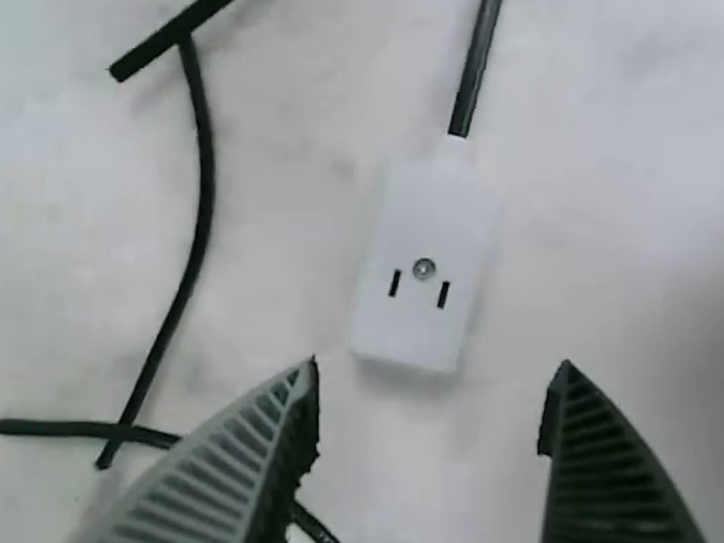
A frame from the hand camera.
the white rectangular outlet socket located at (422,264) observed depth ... 0.167 m
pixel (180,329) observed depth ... 0.177 m
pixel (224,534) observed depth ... 0.084 m
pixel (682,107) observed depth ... 0.153 m
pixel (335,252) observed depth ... 0.169 m
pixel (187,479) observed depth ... 0.093 m
